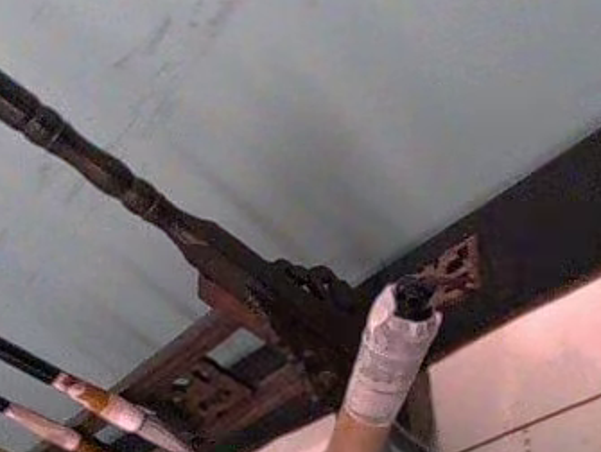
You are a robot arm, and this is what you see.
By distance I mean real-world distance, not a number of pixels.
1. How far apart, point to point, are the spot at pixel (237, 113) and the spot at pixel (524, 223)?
Close to 153mm.
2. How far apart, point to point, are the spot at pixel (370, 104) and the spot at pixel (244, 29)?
Close to 71mm.
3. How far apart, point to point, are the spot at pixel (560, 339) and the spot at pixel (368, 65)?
Close to 154mm.
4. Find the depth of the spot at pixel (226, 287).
About 275mm from the camera.
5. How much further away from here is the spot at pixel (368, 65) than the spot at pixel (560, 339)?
The gap is 60mm.
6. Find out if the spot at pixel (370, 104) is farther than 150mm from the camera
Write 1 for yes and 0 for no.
1
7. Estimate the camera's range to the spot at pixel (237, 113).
366mm from the camera.
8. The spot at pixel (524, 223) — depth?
Roughly 347mm.
